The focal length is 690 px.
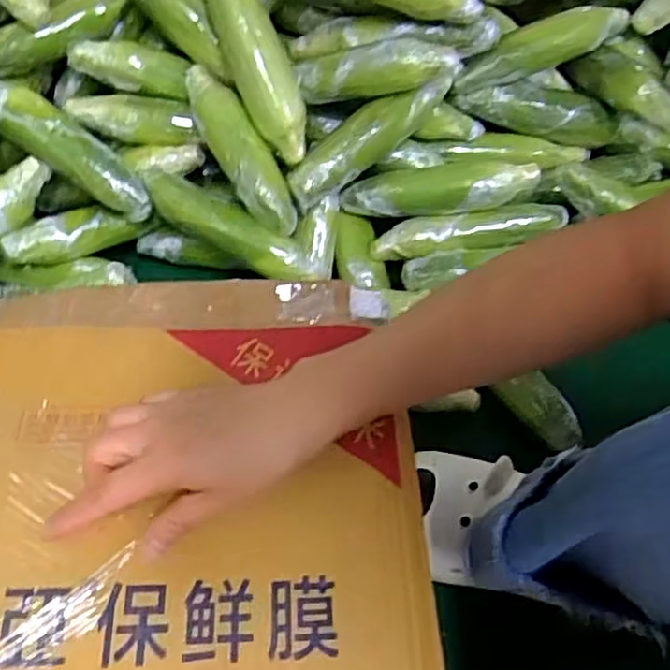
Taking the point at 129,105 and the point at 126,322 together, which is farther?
the point at 129,105

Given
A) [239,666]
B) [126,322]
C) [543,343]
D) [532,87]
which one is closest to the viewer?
[239,666]

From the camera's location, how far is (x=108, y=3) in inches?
29.84

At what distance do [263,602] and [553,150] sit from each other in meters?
0.686

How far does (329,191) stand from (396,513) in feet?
1.397

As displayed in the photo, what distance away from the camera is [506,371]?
1.339 ft

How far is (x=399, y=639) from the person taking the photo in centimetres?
37.1

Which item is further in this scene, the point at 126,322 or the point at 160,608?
the point at 126,322

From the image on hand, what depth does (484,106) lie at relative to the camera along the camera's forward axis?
2.677 ft

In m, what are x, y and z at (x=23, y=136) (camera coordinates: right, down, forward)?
(-0.335, -0.214, 0.727)

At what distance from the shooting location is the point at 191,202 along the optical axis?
0.744 meters

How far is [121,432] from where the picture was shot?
15.04 inches

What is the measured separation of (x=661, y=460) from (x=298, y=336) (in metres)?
0.240

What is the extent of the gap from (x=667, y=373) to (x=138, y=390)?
1.700 feet

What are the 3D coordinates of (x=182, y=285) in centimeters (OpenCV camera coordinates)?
(-11.0, -3.5, 49.0)

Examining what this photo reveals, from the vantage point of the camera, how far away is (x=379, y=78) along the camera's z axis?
0.725m

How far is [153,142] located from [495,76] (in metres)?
0.399

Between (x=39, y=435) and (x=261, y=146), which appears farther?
(x=261, y=146)

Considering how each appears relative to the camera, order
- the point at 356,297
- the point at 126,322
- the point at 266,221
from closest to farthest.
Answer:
the point at 126,322 < the point at 356,297 < the point at 266,221

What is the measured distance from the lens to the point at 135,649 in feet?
1.188

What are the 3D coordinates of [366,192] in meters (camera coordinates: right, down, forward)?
(0.035, -0.162, 0.776)

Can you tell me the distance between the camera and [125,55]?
75.7 centimetres

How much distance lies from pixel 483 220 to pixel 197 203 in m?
0.325
